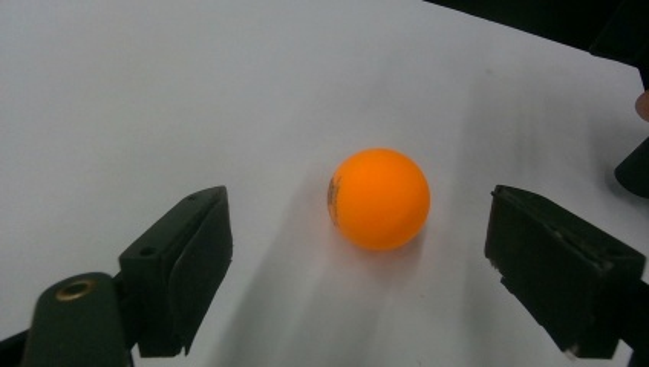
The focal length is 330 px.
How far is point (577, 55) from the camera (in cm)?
28.0
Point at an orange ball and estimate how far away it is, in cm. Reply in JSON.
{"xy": [380, 193], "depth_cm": 11.3}
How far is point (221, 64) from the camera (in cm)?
20.6
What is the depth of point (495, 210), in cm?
9.1
